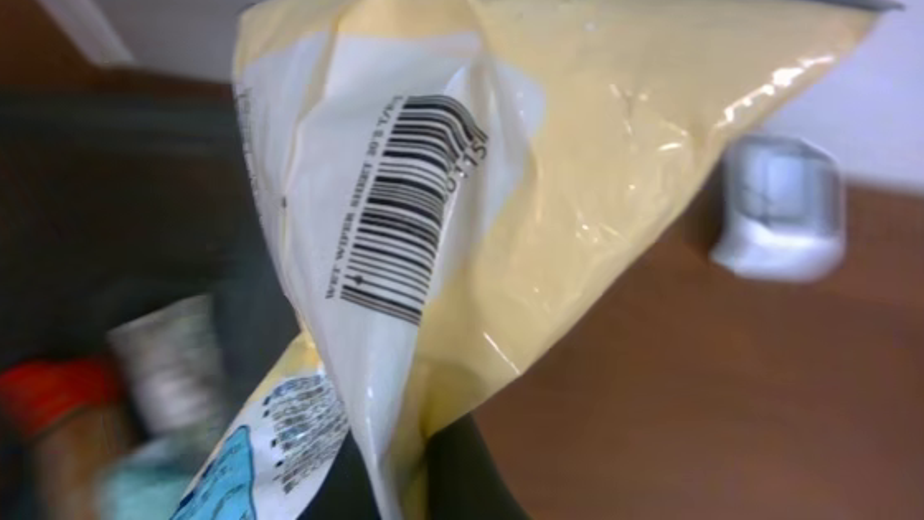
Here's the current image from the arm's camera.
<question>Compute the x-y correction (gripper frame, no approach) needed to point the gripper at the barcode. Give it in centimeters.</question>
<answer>left: 0.3 cm / up: 3.7 cm</answer>
